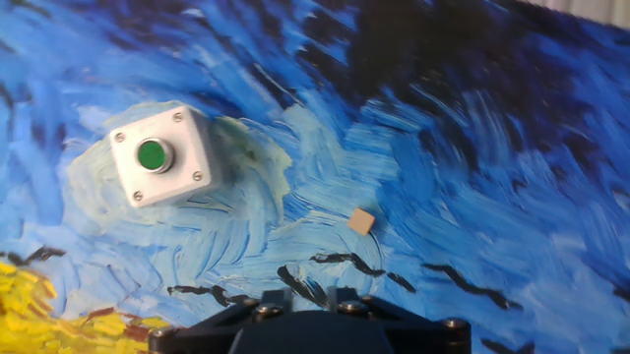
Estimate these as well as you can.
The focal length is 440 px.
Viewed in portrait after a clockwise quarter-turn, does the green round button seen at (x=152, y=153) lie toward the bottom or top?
Top.
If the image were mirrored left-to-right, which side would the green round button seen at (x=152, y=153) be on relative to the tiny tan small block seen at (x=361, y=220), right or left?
Right.
